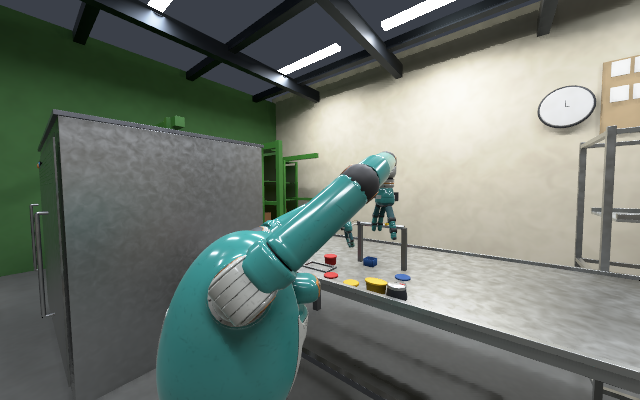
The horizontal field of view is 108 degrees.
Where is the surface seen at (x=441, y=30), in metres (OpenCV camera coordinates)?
(2.174, -3.033, 4.222)

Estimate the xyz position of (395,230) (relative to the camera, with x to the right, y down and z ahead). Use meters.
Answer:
(0.233, 0.094, 0.728)

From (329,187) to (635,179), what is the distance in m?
5.598

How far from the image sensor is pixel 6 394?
1625 mm

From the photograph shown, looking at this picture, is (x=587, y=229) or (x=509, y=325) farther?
(x=587, y=229)

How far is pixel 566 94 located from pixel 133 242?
20.185ft

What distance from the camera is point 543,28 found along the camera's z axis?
3894mm

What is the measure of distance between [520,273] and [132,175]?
2687 mm

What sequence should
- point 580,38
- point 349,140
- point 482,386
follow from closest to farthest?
point 482,386
point 580,38
point 349,140

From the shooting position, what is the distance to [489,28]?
4.524 m

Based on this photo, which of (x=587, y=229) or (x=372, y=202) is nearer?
(x=587, y=229)

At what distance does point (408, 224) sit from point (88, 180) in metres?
5.524

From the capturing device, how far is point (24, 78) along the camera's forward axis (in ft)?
13.155

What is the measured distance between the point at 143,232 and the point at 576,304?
102.13 inches

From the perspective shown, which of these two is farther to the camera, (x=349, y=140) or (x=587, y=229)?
(x=349, y=140)

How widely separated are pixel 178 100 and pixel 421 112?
5876 millimetres

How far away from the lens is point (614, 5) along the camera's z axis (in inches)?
140.91

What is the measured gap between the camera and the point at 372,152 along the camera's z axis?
6134 millimetres

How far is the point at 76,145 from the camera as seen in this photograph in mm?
1480

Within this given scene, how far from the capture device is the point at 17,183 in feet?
13.053

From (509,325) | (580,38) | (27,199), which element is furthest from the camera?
(27,199)

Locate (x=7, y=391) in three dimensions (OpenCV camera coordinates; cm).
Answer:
(-218.5, 133.9, 165.0)

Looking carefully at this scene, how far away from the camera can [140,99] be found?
17.314 ft
